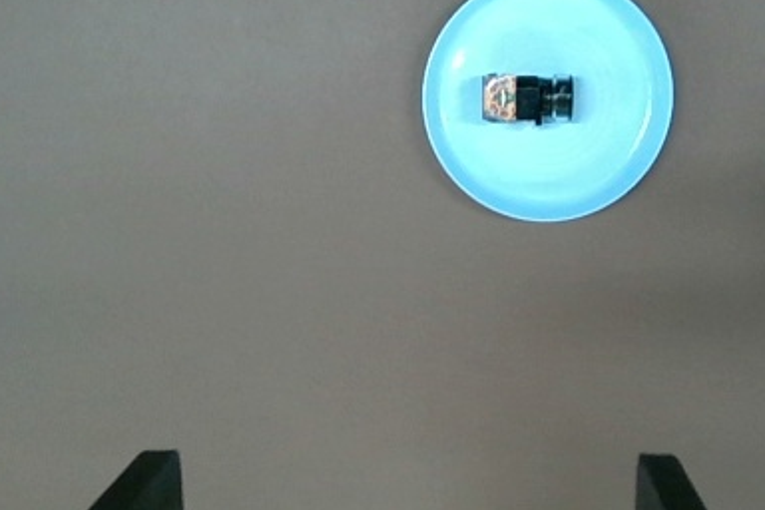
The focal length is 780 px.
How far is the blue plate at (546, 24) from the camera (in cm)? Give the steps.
True size ~ 18.7 cm
Opposite edges: (423, 95), (672, 95)
Size in the image = 672 - 423 = 249 px
Depth = focal length * true size / size in the image = 780 * 18.7 / 249 = 58.6 cm
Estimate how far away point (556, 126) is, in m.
0.592
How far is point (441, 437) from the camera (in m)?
0.639
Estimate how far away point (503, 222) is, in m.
0.611
